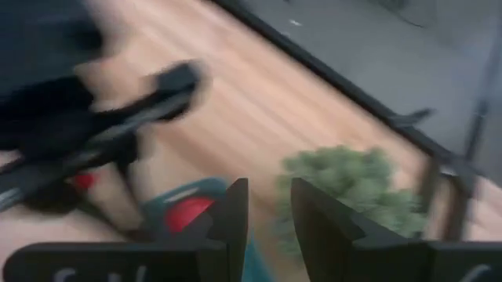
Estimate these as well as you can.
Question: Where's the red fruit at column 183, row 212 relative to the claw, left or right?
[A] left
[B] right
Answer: A

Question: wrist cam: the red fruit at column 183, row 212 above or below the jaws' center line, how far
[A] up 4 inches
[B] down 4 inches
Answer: B

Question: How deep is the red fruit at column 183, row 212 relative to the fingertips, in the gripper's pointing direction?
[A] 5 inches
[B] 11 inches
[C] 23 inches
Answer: A

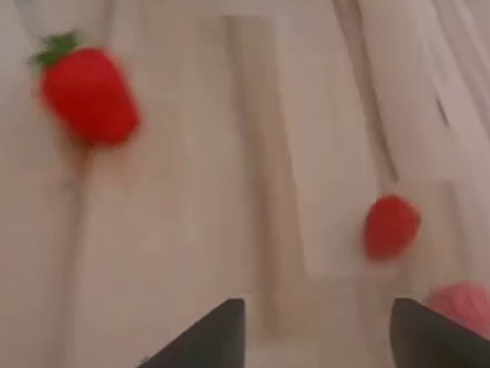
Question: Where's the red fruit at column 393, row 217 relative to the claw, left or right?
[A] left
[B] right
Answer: B

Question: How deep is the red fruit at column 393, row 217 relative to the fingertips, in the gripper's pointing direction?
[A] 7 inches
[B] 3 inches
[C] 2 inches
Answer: B

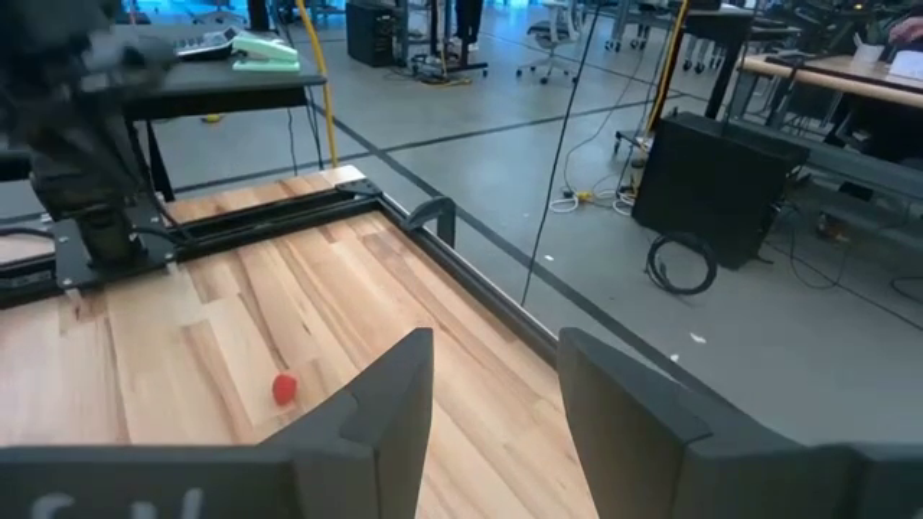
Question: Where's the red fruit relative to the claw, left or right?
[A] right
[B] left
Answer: B

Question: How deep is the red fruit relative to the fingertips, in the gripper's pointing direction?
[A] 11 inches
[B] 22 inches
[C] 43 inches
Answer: A

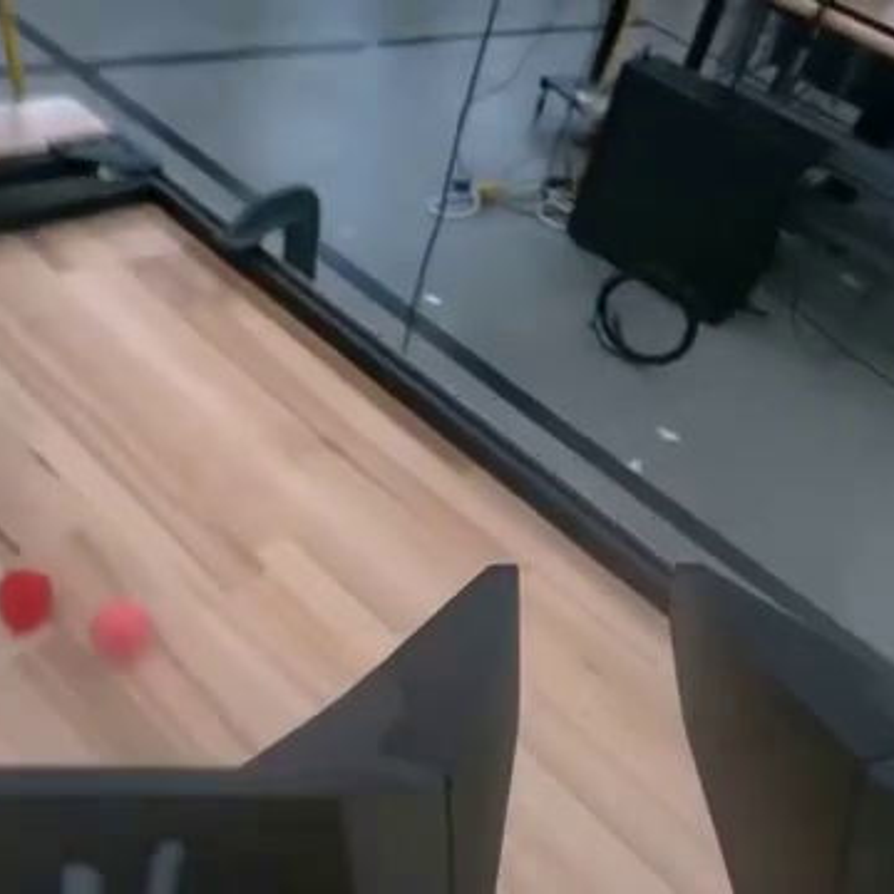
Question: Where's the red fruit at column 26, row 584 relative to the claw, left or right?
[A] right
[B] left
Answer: B

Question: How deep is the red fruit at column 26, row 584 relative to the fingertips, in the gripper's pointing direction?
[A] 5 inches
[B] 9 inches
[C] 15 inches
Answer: B

